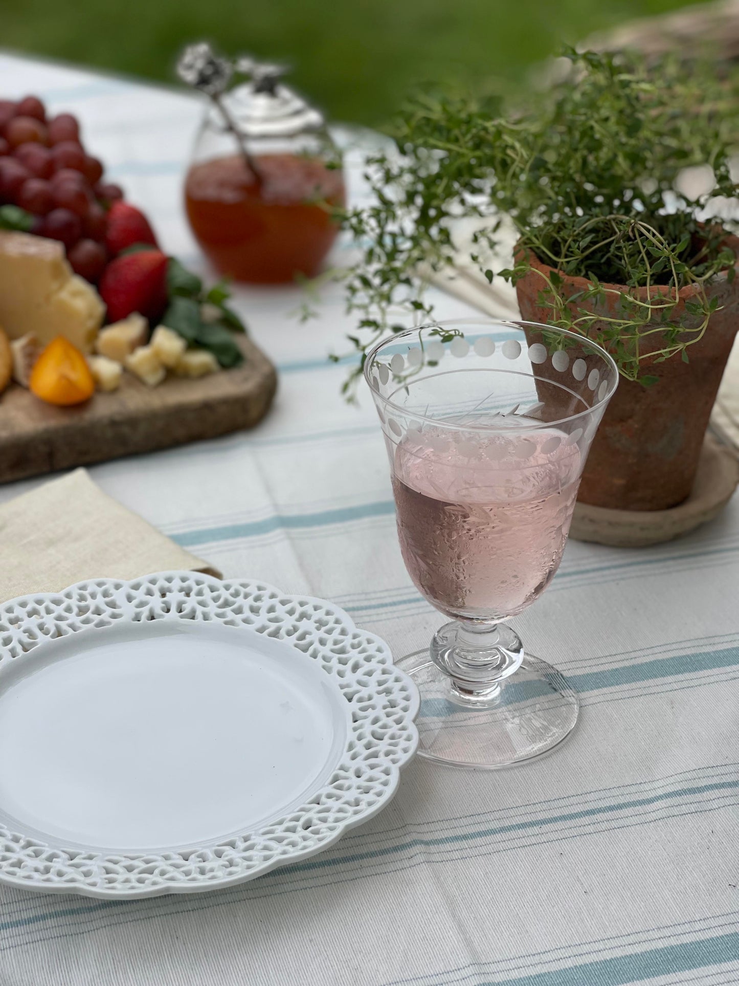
| line length the etched glass goblet seen at [487, 516] to the green leaf sprig on board seen at [202, 314] (cm) | 31 |
| greater camera distance (the glass jar with honey seen at [263, 180], the etched glass goblet) | glass jar with honey |
| the glass jar with honey seen at [263, 180] span across (cm) | 9 |
| physical length of the glass jar with honey seen at [263, 180] (cm) | 12 |
